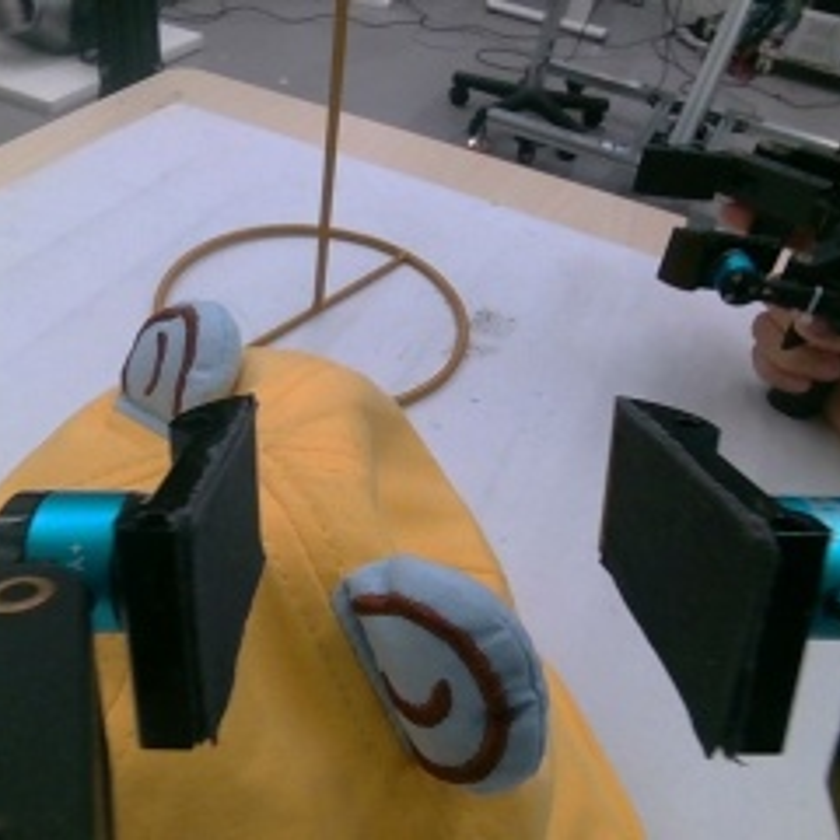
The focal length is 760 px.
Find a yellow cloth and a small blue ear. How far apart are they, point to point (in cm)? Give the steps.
Yellow cloth: at (313, 775), depth ≈ 13.8 cm
Small blue ear: at (446, 652), depth ≈ 12.3 cm
Difference in the image plane ≈ 3.5 cm
Depth difference = 13.8 - 12.3 = 1.5 cm
Total distance = √(difference in the image plane² + depth difference²) = √(3.5² + 1.5²) = 3.8 cm
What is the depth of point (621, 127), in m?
2.28
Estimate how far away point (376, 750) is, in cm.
14.3
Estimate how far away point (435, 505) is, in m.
0.19
